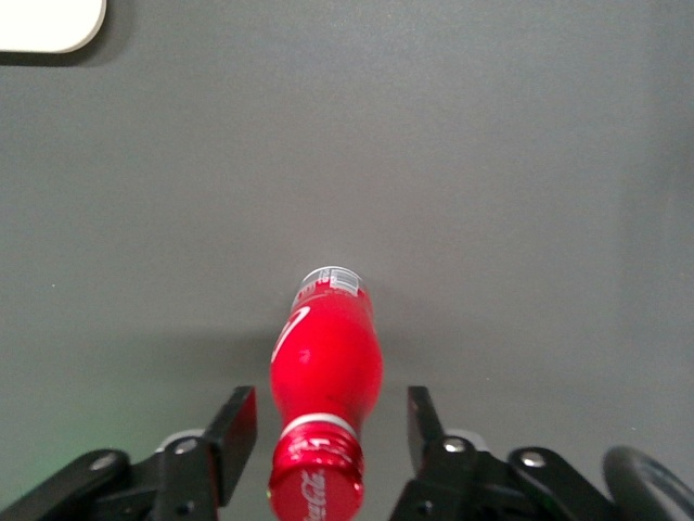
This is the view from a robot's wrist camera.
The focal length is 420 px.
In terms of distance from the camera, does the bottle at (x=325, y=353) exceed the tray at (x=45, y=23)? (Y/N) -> N
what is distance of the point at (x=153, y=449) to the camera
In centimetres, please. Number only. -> 31.2
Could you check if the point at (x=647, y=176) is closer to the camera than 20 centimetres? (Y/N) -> N
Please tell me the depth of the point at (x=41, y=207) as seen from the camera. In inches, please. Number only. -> 10.7
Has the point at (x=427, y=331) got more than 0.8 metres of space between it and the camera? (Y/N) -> N
